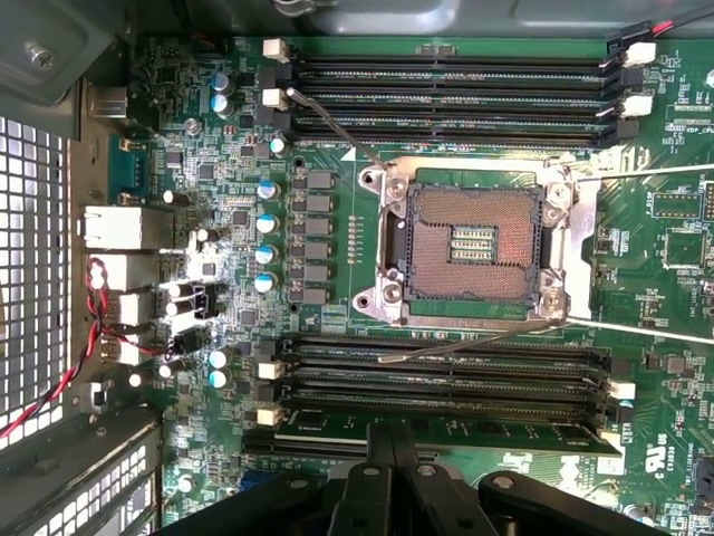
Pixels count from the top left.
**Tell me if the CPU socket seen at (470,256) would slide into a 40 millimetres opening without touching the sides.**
No

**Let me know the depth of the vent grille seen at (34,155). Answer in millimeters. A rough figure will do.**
155 millimetres

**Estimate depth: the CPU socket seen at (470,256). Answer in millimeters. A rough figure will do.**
195 millimetres

